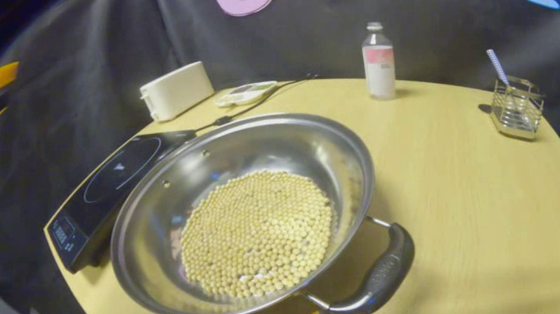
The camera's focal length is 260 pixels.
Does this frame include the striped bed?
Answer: no
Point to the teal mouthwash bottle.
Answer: not found
Distance of the surface at (443, 228) relative to the surface at (258, 255)?
Answer: about 19 cm
Where in the image do you see the bottle, and how far from the camera (in cm)?
Answer: (378, 62), 45 cm
What distance separates the surface at (485, 211) from the camera?
Answer: about 20 cm
As seen in the photo, which lies farther from the camera: the divided dish at (245, 92) or the surface at (309, 189)?
Answer: the divided dish at (245, 92)
Find the distance between the steel pot at (161, 238) and the surface at (220, 73).
Answer: about 82 cm
